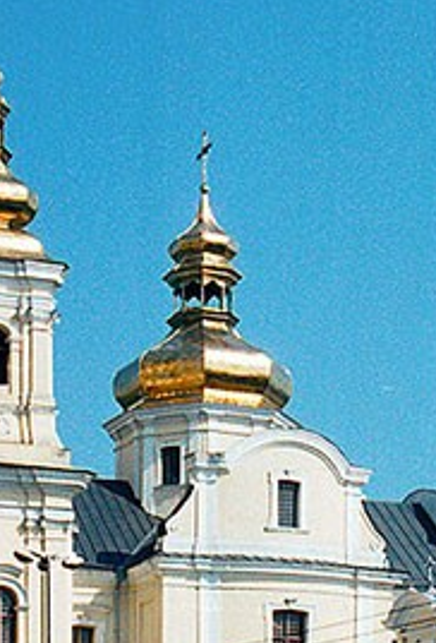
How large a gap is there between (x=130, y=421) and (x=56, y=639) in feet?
32.7

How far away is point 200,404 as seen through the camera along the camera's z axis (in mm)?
70202

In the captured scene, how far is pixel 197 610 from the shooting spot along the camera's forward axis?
65.7m

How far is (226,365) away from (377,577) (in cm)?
850

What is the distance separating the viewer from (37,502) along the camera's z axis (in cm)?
6430

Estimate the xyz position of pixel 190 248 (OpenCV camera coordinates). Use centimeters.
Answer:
(-93, -245, 7486)

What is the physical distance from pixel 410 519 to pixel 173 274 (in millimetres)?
12260

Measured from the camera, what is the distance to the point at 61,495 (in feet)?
212

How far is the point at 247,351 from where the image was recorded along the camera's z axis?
72.6 meters

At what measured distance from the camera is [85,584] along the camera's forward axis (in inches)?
2642

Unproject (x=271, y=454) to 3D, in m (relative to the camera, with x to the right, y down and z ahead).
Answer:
(1.64, 4.03, 67.41)

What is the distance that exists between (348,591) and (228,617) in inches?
160

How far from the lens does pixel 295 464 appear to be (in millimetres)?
67593

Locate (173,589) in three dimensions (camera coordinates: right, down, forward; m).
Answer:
(-1.31, 7.91, 65.66)

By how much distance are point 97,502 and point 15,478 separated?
6819 mm

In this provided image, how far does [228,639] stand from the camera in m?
66.0

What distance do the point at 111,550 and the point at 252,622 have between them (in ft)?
17.4

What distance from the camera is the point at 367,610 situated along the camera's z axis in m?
68.3
